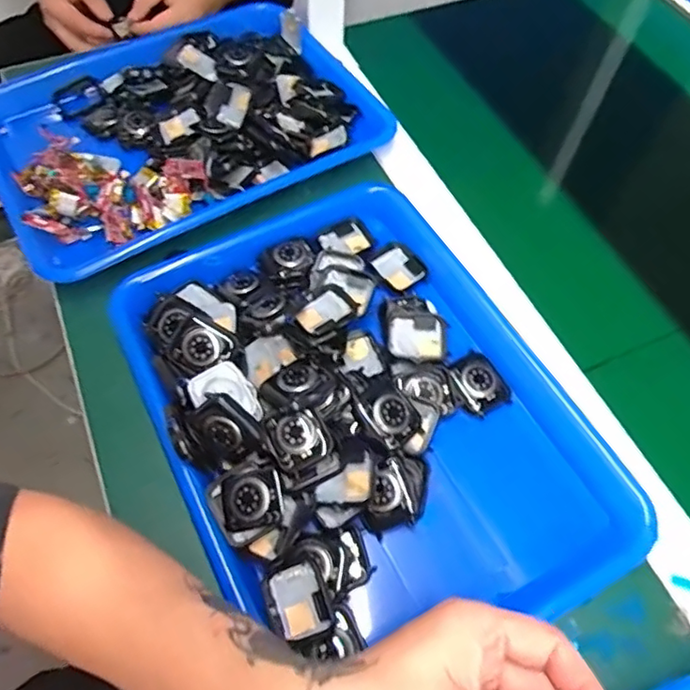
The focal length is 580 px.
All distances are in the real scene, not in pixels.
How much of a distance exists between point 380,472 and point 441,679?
0.460 feet

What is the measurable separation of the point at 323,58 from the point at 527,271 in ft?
1.909

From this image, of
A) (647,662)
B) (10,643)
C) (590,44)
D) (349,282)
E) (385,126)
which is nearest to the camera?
(647,662)

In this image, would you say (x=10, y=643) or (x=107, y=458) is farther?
(x=10, y=643)

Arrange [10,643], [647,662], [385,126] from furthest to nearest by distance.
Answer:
[10,643]
[385,126]
[647,662]

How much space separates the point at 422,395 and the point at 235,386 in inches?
4.91

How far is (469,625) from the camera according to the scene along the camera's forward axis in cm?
25.7

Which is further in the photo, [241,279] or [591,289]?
[591,289]

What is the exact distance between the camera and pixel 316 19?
0.571 meters

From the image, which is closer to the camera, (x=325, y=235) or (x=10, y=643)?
(x=325, y=235)

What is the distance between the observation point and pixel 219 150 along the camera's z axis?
47.6 centimetres

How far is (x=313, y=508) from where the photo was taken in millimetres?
349

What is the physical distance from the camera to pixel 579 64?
2.591 ft

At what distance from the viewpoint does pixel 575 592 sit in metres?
0.337

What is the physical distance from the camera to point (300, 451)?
352mm

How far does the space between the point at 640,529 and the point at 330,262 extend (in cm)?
26.7

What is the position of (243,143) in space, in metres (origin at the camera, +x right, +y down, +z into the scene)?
(-0.086, -0.172, 0.488)

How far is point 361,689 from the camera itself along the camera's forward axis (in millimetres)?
238

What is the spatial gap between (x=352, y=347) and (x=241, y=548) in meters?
0.160

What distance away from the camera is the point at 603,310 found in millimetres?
1027

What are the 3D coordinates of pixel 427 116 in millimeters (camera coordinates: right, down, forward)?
(115, -319, 807)

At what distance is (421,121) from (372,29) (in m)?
0.178

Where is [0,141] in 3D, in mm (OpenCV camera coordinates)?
(-320, -189, 527)
